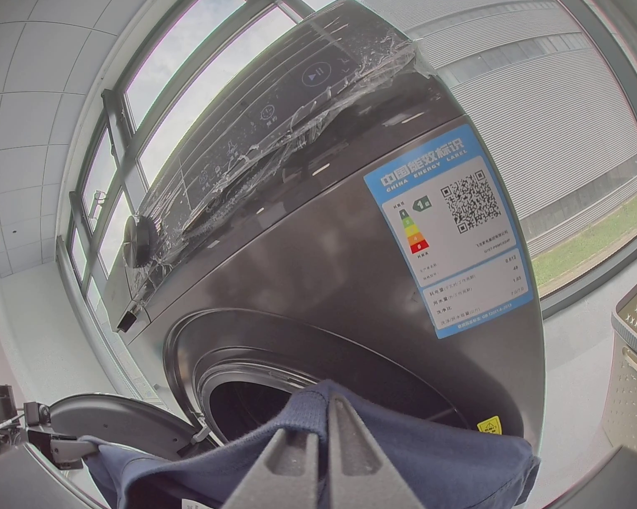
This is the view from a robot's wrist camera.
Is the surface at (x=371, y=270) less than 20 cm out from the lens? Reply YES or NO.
YES.

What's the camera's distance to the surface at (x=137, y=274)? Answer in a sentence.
I'd say 22.4 cm.

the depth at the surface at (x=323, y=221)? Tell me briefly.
14.2 cm or so.

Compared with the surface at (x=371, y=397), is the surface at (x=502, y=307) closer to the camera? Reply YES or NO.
YES.

